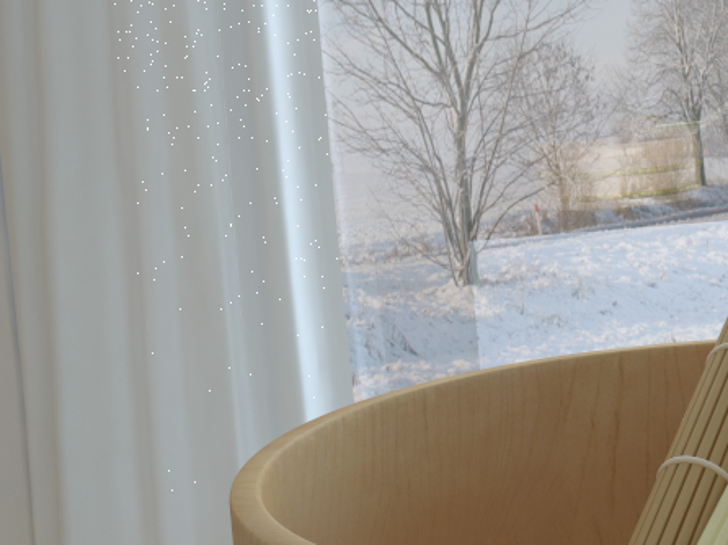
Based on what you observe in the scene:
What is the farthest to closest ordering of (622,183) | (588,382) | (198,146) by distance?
(622,183), (198,146), (588,382)

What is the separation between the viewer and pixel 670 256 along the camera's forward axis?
1.90 metres

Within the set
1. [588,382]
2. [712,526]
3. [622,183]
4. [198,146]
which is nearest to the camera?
[712,526]

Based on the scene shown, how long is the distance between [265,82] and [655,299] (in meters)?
0.59

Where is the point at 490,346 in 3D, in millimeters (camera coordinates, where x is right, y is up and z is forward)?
(170, -99, 1955)

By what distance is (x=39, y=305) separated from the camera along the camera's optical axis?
1823mm

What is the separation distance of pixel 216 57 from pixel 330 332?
1.22 feet

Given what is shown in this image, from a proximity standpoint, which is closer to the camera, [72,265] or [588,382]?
[588,382]

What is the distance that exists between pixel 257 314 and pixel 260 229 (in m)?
0.11

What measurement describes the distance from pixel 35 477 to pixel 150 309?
0.25 metres

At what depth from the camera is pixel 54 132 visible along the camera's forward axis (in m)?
1.78

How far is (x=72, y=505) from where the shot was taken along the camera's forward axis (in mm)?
1811

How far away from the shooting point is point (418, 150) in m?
1.93

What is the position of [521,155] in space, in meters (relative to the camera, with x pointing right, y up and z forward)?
(0.21, 0.15, 1.91)

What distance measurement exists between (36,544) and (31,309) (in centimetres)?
28

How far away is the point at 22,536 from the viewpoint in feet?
6.19

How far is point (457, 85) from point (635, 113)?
24cm

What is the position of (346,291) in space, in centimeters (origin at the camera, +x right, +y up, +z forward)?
(-2, -2, 198)

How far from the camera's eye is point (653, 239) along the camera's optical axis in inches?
74.8

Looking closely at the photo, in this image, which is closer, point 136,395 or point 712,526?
point 712,526

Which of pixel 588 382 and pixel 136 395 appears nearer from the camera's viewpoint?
pixel 588 382

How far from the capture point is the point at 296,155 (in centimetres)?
182

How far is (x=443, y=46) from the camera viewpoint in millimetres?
1912
